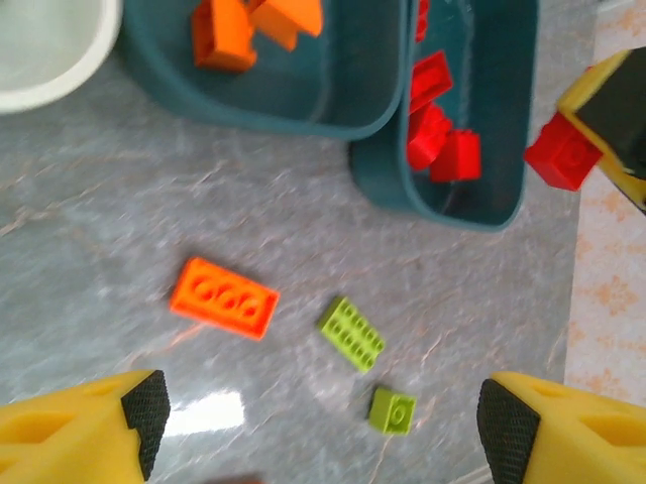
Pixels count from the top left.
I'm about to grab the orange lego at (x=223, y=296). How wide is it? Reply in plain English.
Side to side, the width of the orange lego at (x=223, y=296) is about 3 centimetres.
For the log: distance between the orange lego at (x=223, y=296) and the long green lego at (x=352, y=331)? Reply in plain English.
The orange lego at (x=223, y=296) and the long green lego at (x=352, y=331) sit about 11 centimetres from each other.
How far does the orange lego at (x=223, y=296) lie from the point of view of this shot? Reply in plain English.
In camera coordinates, the orange lego at (x=223, y=296) has a depth of 25 centimetres.
